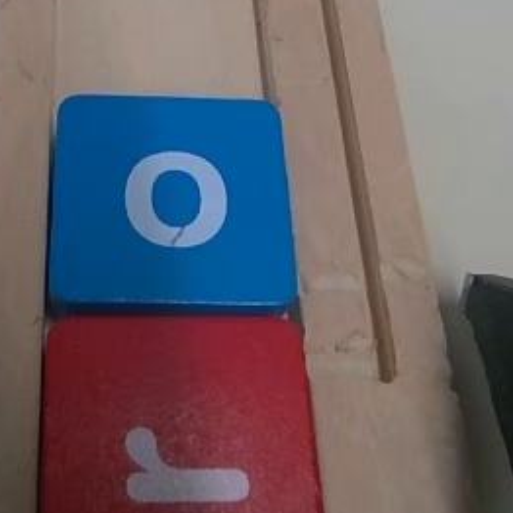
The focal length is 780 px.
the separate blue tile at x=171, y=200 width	3.1 centimeters
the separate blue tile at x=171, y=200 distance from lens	10.1 centimeters
